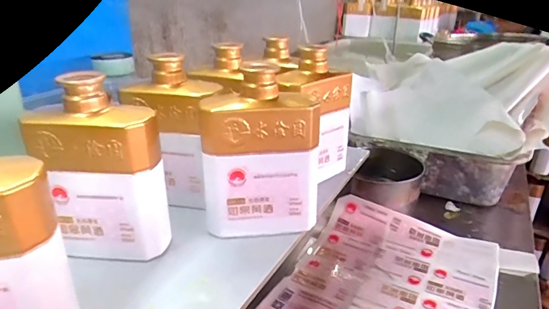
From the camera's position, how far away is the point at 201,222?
0.44 m

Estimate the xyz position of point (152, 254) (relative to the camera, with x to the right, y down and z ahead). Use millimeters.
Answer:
(-112, 92, 383)

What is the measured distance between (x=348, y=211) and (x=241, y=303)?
0.842ft

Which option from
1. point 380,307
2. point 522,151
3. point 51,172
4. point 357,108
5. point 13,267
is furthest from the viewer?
point 357,108

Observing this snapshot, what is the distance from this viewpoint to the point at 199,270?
0.42 m

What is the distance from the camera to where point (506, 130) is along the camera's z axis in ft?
2.20

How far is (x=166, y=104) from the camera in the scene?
0.43 meters

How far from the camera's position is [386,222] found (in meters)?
0.63

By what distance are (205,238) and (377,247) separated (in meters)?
0.28

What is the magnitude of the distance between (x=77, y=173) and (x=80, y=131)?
40 millimetres

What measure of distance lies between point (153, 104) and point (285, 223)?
18.4 cm

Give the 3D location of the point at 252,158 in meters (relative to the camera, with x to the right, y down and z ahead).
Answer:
(-0.021, 0.004, 0.389)

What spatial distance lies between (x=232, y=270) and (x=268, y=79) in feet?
0.65

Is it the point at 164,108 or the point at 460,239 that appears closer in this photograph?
the point at 164,108

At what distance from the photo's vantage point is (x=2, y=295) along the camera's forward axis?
10.11 inches

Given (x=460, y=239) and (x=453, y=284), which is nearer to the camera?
(x=453, y=284)

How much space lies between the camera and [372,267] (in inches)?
22.03

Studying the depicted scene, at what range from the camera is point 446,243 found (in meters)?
0.60

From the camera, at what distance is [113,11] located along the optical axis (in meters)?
0.76

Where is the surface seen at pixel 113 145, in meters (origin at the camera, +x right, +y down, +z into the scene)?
(-0.131, -0.007, 0.341)

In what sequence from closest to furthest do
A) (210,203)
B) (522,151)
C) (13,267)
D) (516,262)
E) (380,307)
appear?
(13,267)
(210,203)
(380,307)
(516,262)
(522,151)

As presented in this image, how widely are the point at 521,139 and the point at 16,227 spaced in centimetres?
73.5

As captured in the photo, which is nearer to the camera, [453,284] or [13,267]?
[13,267]
